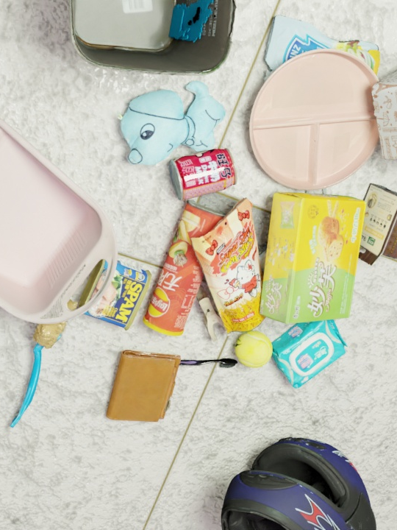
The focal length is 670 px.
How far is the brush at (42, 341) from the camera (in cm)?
107.3
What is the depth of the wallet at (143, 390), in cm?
115.6
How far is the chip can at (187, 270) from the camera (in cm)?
109.3
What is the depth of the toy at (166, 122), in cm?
102.0
